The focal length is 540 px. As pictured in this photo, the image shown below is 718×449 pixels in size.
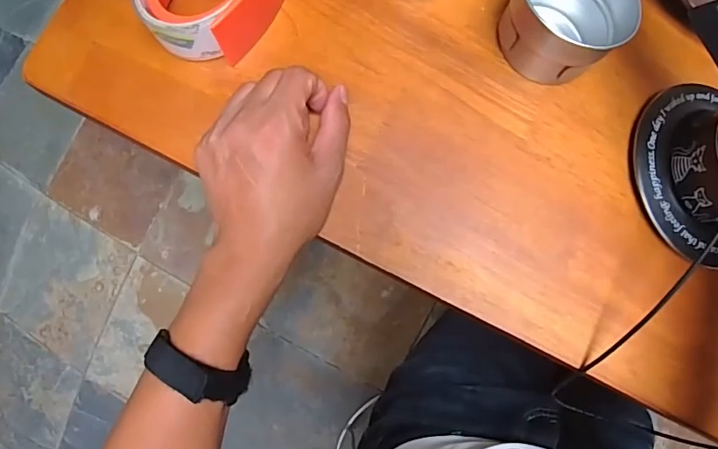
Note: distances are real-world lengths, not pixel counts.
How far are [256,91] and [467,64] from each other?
15.0cm

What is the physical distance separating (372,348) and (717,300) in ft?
2.721

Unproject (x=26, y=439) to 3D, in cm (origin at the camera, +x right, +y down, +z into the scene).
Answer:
(-86.9, 50.7, 109.2)

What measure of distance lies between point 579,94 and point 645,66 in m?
0.070

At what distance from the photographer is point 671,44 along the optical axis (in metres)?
0.369

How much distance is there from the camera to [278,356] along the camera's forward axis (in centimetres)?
108.1

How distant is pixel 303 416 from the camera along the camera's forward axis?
3.463 ft

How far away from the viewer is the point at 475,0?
14.67 inches

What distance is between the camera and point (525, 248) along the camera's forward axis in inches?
13.87

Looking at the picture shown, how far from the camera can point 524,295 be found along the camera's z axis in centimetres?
34.6

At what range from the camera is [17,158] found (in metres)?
1.163

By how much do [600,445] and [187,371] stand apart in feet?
1.443

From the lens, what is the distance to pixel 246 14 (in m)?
0.371

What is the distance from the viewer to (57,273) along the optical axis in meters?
1.118

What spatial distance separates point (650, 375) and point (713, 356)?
0.197ft

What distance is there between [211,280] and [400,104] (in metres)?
0.171

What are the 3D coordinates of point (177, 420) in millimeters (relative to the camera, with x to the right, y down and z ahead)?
(-113, 115, 295)

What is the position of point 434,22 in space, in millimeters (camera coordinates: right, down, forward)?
(52, -149, 371)
